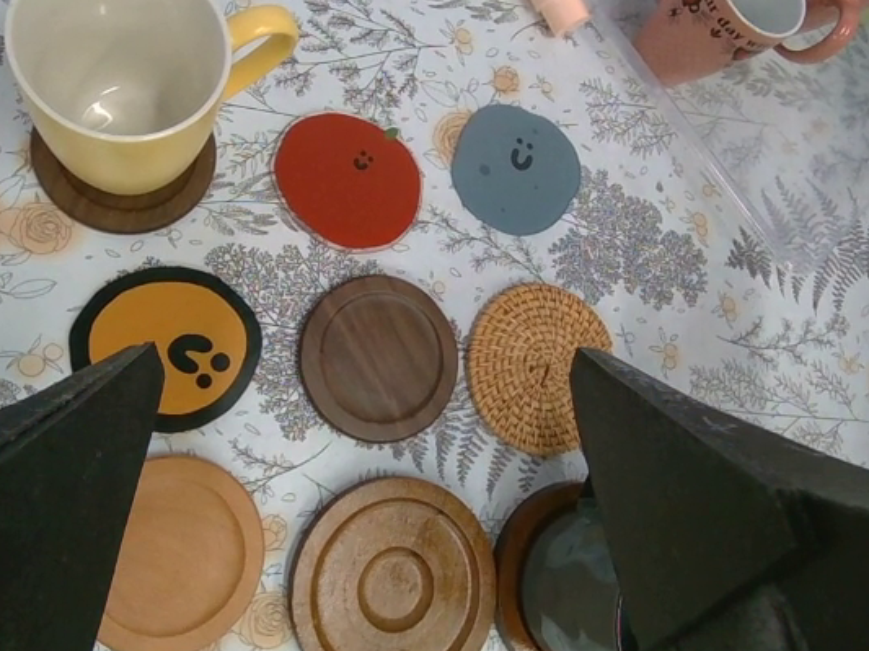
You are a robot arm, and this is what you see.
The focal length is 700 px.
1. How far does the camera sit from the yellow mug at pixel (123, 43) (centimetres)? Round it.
33 centimetres
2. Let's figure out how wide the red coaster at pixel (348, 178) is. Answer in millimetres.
85 millimetres
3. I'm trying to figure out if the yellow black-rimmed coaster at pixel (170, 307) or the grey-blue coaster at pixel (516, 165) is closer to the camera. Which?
The yellow black-rimmed coaster
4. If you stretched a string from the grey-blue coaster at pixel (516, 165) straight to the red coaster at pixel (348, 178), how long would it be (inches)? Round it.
4 inches
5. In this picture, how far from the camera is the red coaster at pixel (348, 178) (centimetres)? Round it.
40 centimetres
